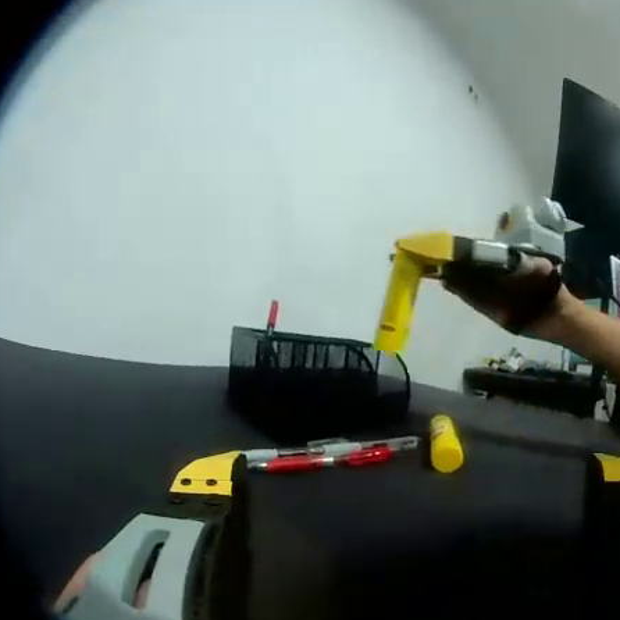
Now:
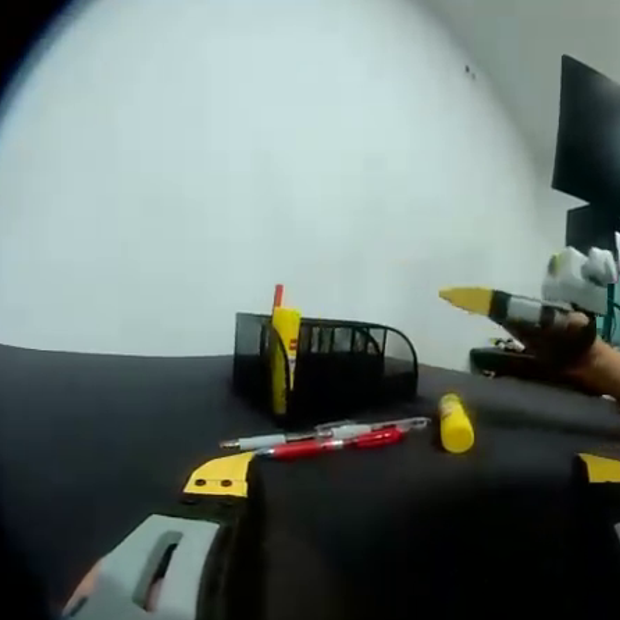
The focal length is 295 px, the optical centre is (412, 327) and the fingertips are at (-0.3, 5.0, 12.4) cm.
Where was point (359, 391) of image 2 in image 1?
[352, 410]
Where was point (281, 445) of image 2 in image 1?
[273, 459]
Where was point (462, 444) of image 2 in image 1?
[451, 464]
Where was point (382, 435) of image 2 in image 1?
[373, 454]
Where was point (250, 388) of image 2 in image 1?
[244, 402]
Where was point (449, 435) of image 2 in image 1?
[439, 456]
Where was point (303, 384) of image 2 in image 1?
[297, 399]
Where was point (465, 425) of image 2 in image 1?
[455, 446]
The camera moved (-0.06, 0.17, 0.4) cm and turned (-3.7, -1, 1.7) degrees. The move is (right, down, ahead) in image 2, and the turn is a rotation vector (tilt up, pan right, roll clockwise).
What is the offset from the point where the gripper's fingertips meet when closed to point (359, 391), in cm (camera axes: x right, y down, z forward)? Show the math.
Match in image 1: (352, 410)
Lens distortion: small
Corrected for the turn = (352, 410) rotated by (3.7, 1, -1.7) degrees = (360, 391)
Shift in x = 360 - 359 = 1 px, too small to triangulate
Estimated depth ~ 38.1 cm
Right of the camera ~ -7.0 cm
Down from the camera ~ 8.4 cm
Offset = (right, down, depth) - fingertips = (-7.0, 8.4, 38.1) - (-0.3, 5.0, 12.4) = (-6.7, 3.4, 25.7) cm
Would closing now pinch that exact spot? no
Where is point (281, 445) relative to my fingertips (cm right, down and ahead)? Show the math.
Match in image 1: (273, 459)
Lens distortion: too large to triangulate
Estimated depth ~ 19.5 cm
Right of the camera ~ -9.9 cm
Down from the camera ~ 8.9 cm
Offset = (right, down, depth) - fingertips = (-9.9, 8.9, 19.5) - (-0.3, 5.0, 12.4) = (-9.6, 3.9, 7.1) cm
Would closing now pinch that exact spot? no
